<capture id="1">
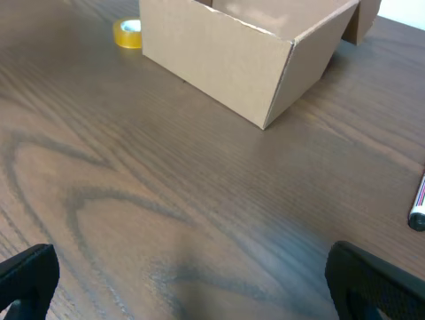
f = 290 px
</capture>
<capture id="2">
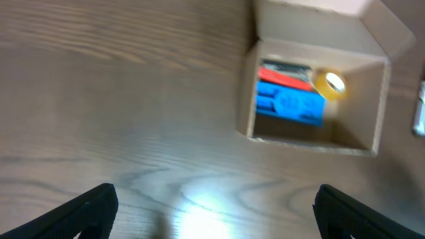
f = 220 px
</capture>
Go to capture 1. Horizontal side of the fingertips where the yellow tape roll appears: left
